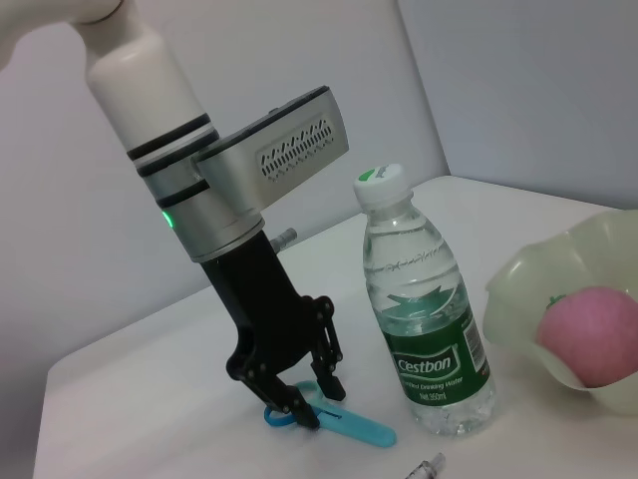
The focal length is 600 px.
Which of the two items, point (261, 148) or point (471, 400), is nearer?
point (261, 148)

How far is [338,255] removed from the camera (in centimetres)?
75.2

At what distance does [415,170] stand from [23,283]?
0.55 m

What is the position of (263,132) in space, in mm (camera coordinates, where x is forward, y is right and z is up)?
(333, -34, 60)

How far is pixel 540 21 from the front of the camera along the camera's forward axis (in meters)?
0.60

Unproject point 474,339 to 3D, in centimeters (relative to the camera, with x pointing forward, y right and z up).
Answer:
(37.7, 9.2, -6.2)

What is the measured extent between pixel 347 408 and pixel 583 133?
1.219 feet

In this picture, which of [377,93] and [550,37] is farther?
[377,93]

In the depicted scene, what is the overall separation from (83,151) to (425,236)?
52.3 cm

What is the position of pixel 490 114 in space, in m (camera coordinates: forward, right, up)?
(0.739, 0.201, 0.154)

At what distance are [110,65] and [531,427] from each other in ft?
1.08

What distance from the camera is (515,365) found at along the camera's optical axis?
1.436 ft

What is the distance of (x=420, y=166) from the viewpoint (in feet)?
2.94

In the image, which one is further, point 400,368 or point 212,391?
point 212,391

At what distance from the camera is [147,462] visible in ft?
1.61

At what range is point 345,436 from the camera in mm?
432

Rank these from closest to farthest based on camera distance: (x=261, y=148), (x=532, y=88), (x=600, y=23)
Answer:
(x=261, y=148) → (x=600, y=23) → (x=532, y=88)

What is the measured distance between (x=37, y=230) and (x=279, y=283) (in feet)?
1.50

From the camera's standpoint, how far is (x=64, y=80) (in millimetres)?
712

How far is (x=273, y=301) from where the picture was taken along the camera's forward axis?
0.40 metres

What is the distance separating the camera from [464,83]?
76.0cm

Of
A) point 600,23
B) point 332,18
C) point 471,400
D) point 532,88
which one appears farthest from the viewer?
point 332,18

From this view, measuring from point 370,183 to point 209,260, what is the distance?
0.11 m
